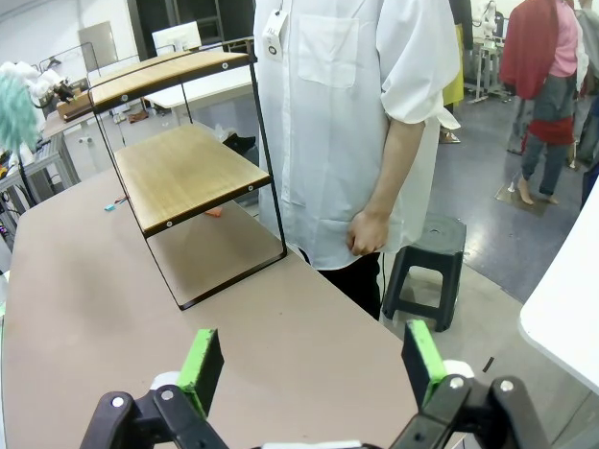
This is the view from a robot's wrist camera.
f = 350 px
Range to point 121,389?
about 16.1 inches
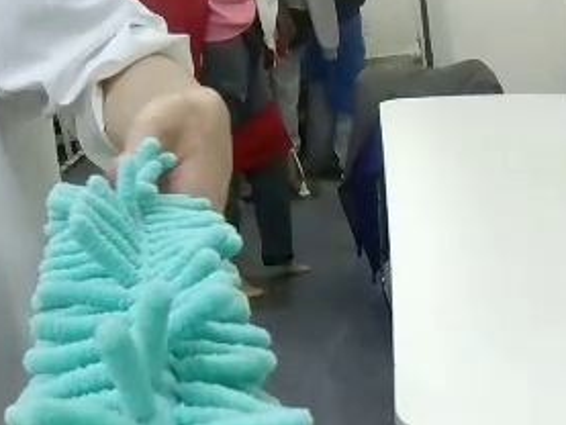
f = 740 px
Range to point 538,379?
about 24.6 inches
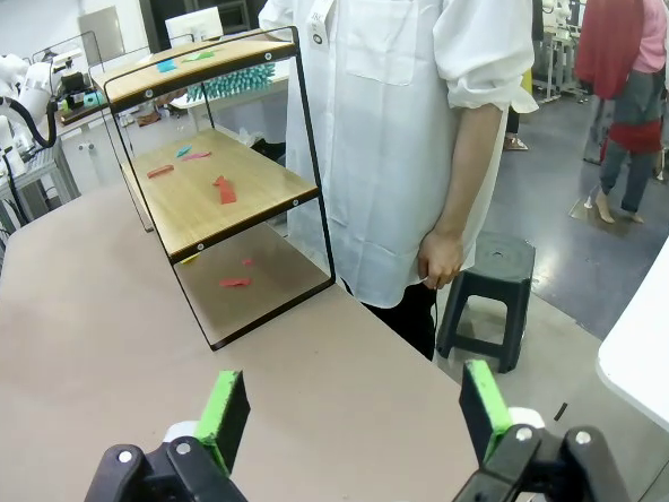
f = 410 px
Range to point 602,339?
about 55.5 inches
